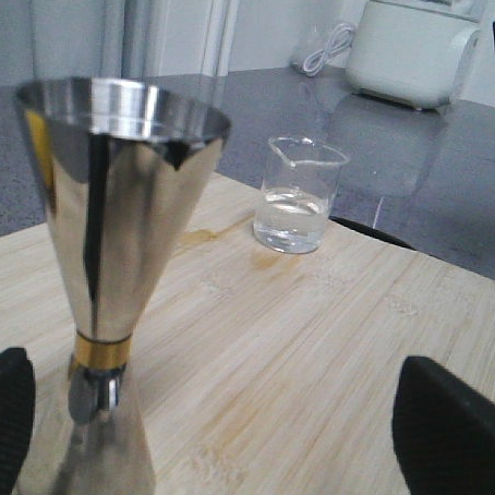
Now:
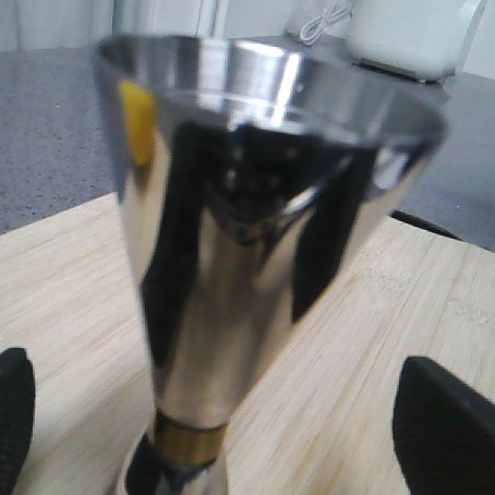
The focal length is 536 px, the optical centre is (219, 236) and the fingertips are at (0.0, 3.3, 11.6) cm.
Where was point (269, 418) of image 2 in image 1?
[204, 377]
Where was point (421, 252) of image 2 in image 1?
[370, 257]
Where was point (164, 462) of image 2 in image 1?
[85, 371]
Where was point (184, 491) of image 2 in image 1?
[101, 392]
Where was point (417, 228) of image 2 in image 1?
[371, 238]
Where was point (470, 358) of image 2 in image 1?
[391, 341]
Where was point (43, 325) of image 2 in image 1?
[28, 305]
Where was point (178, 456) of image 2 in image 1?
[94, 364]
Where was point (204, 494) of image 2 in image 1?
[117, 398]
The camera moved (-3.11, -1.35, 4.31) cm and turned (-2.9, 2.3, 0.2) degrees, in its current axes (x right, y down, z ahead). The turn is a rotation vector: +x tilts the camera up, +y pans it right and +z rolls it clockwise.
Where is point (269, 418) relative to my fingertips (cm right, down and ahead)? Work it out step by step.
In image 1: (204, 377)
Lens distortion: small
With the camera's turn undone = (204, 377) rotated by (2.9, -2.3, -0.2) degrees = (183, 349)
Parallax in x = 183 - 269 = -86 px
Pixels from centre = 183 - 219 = -36 px
Depth = (focal length * move right - pixels from centre * move ahead) / parallax = (536 * (-3.11) - (-36) * 4.31) / (-86) = (-1666.96 - (-155.16)) / (-86) = -1511.8 / (-86) = 17.6 cm
Right of the camera = (x - centre x) * depth / focal length = (269 - 219) * 17.6 / 536 = 1.6 cm
Down from the camera = (y - centre y) * depth / focal length = (418 - 236) * 17.6 / 536 = 6.0 cm
From the fingertips = (right, down, depth) - fingertips = (1.6, 6.0, 17.6) - (0.0, 3.3, 11.6) = (1.6, 2.7, 6.0) cm
Between the fingers? no
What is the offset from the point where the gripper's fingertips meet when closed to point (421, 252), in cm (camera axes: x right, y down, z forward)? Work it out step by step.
In image 1: (370, 257)
Lens distortion: small
With the camera's turn undone = (370, 257) rotated by (2.9, -2.3, -0.2) degrees = (347, 229)
Parallax in x = 347 - 421 = -74 px
Pixels from centre = 347 - 219 = 128 px
Depth = (focal length * move right - pixels from centre * move ahead) / parallax = (536 * (-3.11) - 128 * 4.31) / (-74) = (-1666.96 - 551.68) / (-74) = -2218.64 / (-74) = 30.0 cm
Right of the camera = (x - centre x) * depth / focal length = (421 - 219) * 30.0 / 536 = 11.3 cm
Down from the camera = (y - centre y) * depth / focal length = (252 - 236) * 30.0 / 536 = 0.9 cm
From the fingertips = (right, down, depth) - fingertips = (11.3, 0.9, 30.0) - (0.0, 3.3, 11.6) = (11.3, -2.4, 18.4) cm
Between the fingers? no
